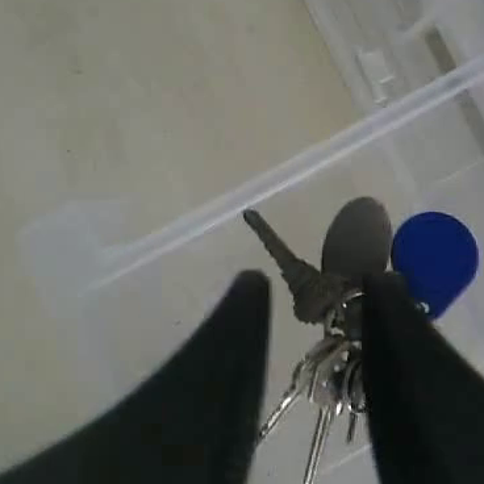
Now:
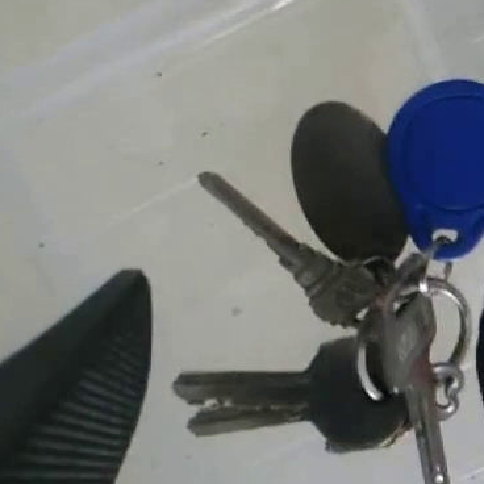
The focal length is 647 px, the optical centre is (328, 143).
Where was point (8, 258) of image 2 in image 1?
[97, 378]
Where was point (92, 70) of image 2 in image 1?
[167, 225]
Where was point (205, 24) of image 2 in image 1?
[250, 187]
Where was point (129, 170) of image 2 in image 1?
[192, 301]
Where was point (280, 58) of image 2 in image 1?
[306, 210]
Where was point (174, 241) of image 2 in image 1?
hidden
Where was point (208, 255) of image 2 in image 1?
hidden
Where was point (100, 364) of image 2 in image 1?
on the gripper
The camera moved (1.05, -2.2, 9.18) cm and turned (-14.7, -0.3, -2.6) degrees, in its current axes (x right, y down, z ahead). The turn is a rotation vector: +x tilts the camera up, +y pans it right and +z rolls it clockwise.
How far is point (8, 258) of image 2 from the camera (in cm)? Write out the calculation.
Match in image 1: (97, 378)
Lens distortion: small
Without the rotation = (97, 378) rotated by (14.7, 0.3, 2.6) degrees = (107, 193)
Disparity in x = 107 - 8 = 99 px
Pixels from centre = 107 - 328 = -221 px
Depth = (focal length · move right - pixels from centre · move ahead) / disparity = (647 · 1.05 - (-221) · 9.18) / 99 = (679.35 - (-2028.78)) / 99 = 2708.13 / 99 = 27.4 cm
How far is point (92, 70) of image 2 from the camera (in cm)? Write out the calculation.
Match in image 1: (167, 225)
Lens distortion: small
Without the rotation = (167, 225) rotated by (14.7, 0.3, 2.6) degrees = (171, 51)
Disparity in x = 171 - 92 = 79 px
Pixels from centre = 171 - 328 = -157 px
Depth = (focal length · move right - pixels from centre · move ahead) / disparity = (647 · 1.05 - (-157) · 9.18) / 79 = (679.35 - (-1441.26)) / 79 = 2120.61 / 79 = 26.8 cm
